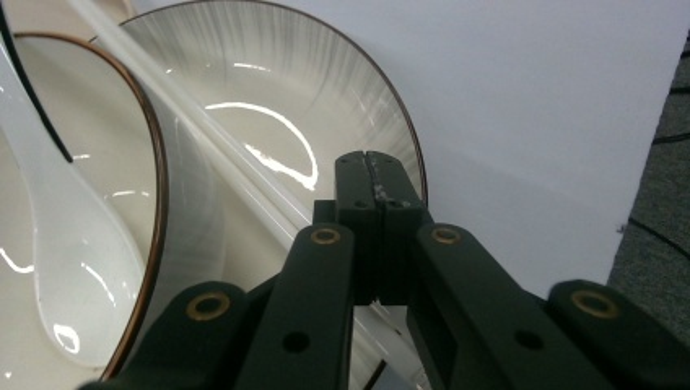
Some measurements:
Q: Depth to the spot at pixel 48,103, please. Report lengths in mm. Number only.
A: 102
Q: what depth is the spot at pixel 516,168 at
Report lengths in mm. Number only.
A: 138
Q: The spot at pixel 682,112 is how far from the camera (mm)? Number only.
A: 798
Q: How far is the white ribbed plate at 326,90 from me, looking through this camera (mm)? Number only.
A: 143
